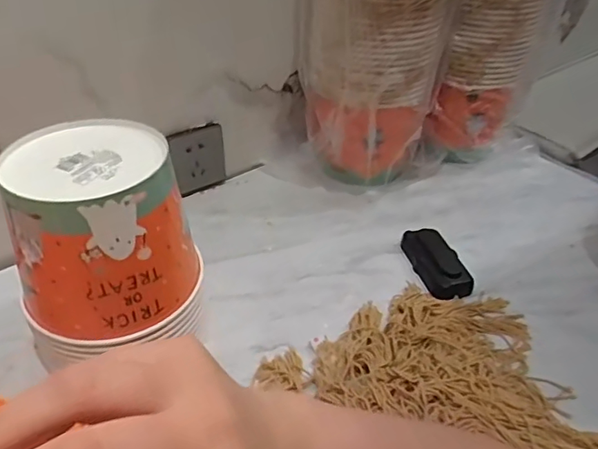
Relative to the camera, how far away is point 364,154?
70.9 cm

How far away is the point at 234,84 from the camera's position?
709 mm

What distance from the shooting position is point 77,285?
1.356 ft

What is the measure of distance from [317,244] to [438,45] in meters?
0.283

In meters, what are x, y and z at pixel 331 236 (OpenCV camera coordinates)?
(0.043, 0.016, 0.689)

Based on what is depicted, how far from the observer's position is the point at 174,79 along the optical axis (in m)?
0.647

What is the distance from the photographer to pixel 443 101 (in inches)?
30.64

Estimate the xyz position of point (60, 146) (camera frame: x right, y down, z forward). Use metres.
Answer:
(-0.201, -0.065, 0.445)

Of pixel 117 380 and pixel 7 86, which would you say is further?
pixel 7 86

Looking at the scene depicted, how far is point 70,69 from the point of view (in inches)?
21.72

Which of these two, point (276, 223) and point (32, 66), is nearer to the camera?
point (32, 66)

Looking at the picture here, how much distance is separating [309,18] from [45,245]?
0.428 meters

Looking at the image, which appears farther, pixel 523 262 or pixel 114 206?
pixel 523 262

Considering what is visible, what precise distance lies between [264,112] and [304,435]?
577mm

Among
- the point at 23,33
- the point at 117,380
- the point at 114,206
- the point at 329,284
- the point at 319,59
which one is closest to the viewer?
the point at 117,380

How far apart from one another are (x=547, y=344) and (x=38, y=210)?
52.6cm

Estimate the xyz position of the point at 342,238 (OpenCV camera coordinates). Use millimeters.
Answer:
(57, 18, 689)

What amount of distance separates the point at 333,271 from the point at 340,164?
0.592 feet

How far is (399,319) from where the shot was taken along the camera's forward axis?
0.554 metres

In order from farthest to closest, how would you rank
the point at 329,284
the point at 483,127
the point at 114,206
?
1. the point at 483,127
2. the point at 329,284
3. the point at 114,206

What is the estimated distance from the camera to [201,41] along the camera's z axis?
0.654 meters

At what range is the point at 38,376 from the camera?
502 mm

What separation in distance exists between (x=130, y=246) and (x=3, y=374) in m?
0.221
